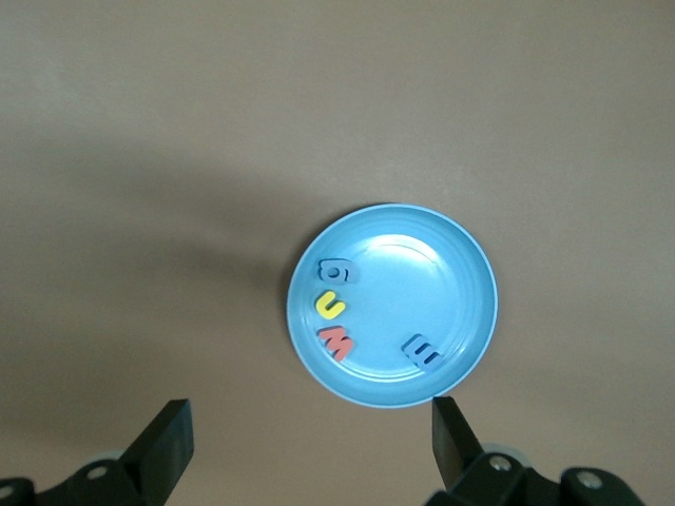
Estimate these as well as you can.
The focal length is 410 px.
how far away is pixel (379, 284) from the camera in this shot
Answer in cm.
Approx. 39.3 centimetres.
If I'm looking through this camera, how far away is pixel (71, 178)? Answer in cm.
Approx. 36.7 centimetres.
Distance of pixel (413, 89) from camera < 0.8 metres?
Yes.
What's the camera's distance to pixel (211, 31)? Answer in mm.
Approx. 352 millimetres.
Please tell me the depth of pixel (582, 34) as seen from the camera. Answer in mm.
Approx. 368 millimetres.
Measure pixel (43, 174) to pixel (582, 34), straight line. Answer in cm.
Approx. 50.5 centimetres.
